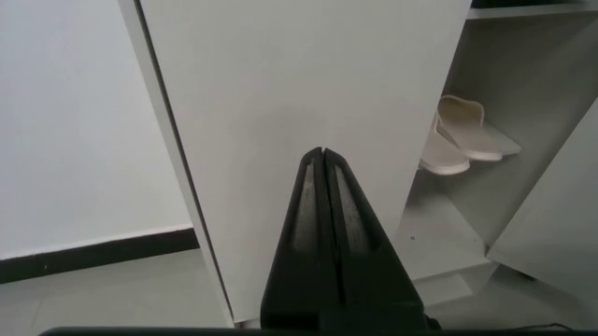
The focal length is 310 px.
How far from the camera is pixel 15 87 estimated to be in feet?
1.71

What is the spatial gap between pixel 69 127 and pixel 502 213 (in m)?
0.86

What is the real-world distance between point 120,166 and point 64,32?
0.915 feet

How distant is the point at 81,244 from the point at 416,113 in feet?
2.76

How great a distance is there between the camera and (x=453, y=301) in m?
0.68

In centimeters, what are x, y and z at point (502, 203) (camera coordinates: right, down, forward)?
(38.9, 6.3, 57.5)

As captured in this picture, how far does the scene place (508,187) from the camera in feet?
1.83

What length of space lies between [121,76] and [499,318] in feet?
3.01

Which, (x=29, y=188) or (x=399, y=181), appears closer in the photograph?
(x=399, y=181)

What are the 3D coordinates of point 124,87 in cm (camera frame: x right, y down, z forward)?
(-33.1, -15.9, 56.5)

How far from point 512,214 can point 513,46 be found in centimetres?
29.7

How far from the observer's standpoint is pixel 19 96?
0.53 meters

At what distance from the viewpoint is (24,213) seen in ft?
2.22

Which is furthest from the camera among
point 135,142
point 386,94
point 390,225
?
point 135,142

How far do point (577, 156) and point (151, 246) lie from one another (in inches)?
34.63

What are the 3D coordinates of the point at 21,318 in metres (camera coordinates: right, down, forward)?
(-0.634, 0.336, 0.677)

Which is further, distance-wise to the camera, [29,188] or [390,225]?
[29,188]

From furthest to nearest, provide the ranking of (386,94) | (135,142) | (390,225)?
1. (135,142)
2. (390,225)
3. (386,94)

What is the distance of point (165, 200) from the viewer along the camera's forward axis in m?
0.75

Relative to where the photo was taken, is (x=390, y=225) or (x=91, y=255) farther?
(x=91, y=255)

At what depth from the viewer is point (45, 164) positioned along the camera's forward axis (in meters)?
0.62

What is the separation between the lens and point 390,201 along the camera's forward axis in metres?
0.41

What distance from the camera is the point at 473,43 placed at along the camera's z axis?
0.59 meters
